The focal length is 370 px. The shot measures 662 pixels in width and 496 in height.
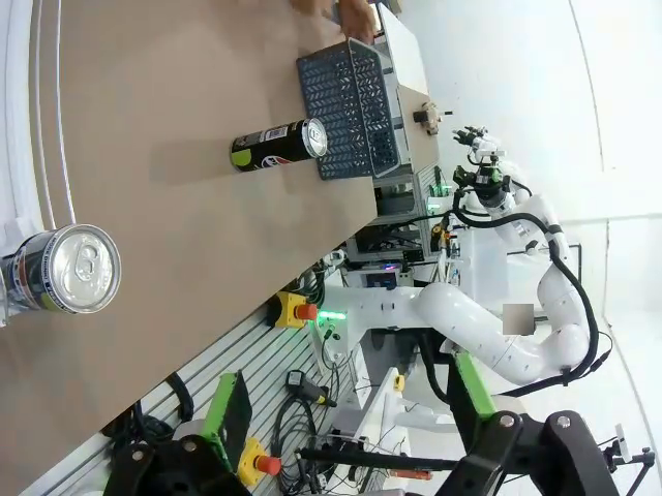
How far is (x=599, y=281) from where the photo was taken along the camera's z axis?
3.674 metres

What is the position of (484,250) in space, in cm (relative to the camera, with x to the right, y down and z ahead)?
(120.9, -13.9, 294.6)

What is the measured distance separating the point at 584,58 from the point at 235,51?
174.62 inches

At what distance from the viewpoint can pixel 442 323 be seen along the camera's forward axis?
841mm

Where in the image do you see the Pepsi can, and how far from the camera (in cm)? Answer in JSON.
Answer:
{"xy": [278, 145], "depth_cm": 49.8}

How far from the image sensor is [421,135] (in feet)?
8.411

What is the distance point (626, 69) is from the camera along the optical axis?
2894 mm

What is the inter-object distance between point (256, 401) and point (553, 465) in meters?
0.762

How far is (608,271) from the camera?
3.591 m

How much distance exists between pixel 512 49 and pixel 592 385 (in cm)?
374.5

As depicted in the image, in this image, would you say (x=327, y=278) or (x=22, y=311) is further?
(x=327, y=278)

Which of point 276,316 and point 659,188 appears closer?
point 276,316

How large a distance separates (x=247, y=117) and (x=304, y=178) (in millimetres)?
195

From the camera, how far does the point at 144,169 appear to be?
15.37 inches

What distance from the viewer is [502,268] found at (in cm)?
290.1

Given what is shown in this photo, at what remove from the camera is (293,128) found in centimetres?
48.7

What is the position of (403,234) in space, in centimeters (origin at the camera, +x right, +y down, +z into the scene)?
(51.3, -26.3, 291.3)

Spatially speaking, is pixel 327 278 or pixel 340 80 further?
pixel 327 278
